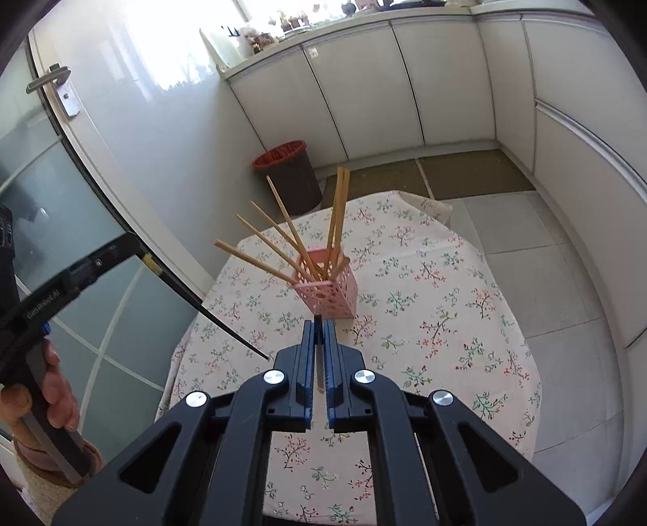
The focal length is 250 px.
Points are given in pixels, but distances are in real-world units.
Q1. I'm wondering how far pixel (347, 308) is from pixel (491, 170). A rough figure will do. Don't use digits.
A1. One thousand forty-four millimetres

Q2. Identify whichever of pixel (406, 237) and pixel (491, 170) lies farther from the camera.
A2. Pixel (491, 170)

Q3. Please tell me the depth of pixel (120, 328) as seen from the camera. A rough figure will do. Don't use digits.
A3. Three hundred seventy-eight millimetres

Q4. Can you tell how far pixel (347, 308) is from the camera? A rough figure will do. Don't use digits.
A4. Three hundred ninety-one millimetres

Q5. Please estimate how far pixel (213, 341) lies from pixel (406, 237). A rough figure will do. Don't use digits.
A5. Four hundred sixty-four millimetres

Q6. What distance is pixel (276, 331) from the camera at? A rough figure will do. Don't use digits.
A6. Four hundred forty-nine millimetres

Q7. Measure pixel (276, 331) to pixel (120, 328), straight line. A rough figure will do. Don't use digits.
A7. Three hundred thirty-four millimetres

